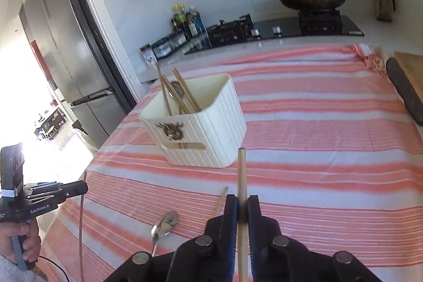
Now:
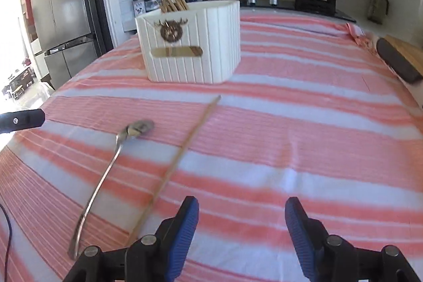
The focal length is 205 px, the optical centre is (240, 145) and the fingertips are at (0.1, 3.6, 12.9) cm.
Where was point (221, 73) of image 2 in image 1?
[227, 158]
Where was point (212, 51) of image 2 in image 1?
[213, 145]
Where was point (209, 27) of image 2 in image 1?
[204, 128]
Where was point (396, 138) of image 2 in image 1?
[391, 209]
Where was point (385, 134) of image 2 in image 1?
[379, 206]
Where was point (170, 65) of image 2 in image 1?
[181, 154]
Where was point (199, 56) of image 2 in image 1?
[203, 149]
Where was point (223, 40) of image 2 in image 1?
[221, 133]
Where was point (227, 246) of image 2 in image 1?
out of view
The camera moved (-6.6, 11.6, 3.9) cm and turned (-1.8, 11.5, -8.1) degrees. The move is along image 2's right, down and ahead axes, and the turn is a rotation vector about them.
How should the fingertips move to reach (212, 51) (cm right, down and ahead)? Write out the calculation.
Match in image 1: (213, 145)
Lens distortion: too large to triangulate
Depth ≈ 27.4 cm
Right of the camera ≈ -4.1 cm
Down from the camera ≈ -13.8 cm
From the fingertips = (right, down, depth) - fingertips = (-4.1, -13.8, 27.4) - (0.1, 3.6, 12.9) = (-4.2, -17.4, 14.5) cm
If I closed now, would that point be between the fingertips? no
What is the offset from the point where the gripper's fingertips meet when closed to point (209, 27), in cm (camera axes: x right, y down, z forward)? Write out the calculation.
Match in image 1: (204, 128)
Lens distortion: too large to triangulate
Depth ≈ 24.7 cm
Right of the camera ≈ -4.3 cm
Down from the camera ≈ -16.4 cm
From the fingertips = (right, down, depth) - fingertips = (-4.3, -16.4, 24.7) - (0.1, 3.6, 12.9) = (-4.4, -20.0, 11.8) cm
If I closed now, would that point be between the fingertips? no
